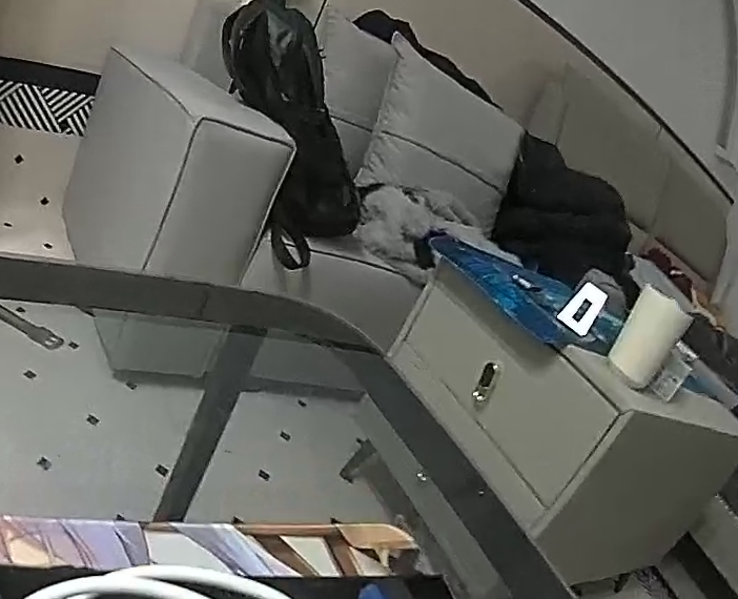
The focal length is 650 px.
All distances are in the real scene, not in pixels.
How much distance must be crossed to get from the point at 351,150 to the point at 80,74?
2.337 ft

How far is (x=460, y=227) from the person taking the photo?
1504 mm

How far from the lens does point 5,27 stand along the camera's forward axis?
132.5 centimetres

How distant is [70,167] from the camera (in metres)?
1.579

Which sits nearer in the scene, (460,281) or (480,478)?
(480,478)

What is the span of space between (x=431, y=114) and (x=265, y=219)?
64.7 cm

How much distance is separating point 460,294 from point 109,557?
2.684 ft

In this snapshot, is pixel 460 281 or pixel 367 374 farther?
pixel 460 281

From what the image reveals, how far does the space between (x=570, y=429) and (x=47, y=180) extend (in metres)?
1.426

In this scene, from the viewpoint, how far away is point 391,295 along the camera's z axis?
4.186 ft

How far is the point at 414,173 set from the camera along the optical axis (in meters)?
1.537

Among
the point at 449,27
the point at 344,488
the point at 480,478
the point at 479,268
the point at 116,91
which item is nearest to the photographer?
the point at 344,488

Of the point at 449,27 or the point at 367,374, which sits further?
the point at 449,27

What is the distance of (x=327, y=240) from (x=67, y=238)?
74.2 centimetres

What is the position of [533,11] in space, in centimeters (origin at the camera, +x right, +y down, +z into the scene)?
(63.4, -101.8, 208.1)

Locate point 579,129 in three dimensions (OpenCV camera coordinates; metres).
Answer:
(0.816, -0.647, 2.292)

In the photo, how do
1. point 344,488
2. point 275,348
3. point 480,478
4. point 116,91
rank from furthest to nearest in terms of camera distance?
point 116,91 > point 275,348 > point 480,478 > point 344,488

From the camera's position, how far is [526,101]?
7.346 feet

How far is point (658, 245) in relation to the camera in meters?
2.894

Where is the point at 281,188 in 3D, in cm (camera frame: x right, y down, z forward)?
(-14.4, -19.2, 110.0)

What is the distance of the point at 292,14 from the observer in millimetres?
1064

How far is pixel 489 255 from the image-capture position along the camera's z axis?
1.089 metres

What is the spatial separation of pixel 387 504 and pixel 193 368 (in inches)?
6.88
